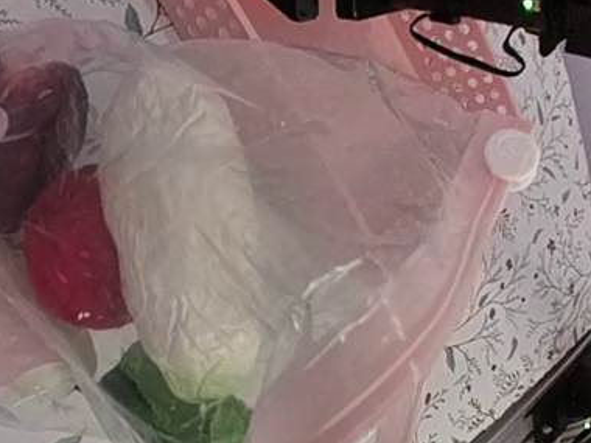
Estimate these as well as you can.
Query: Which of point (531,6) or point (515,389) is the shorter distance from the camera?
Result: point (531,6)
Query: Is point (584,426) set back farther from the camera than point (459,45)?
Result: Yep
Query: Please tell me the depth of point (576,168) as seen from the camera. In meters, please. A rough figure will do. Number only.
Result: 0.64
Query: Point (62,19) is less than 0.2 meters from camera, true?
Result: Nope
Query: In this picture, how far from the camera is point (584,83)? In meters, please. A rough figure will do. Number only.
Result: 0.67
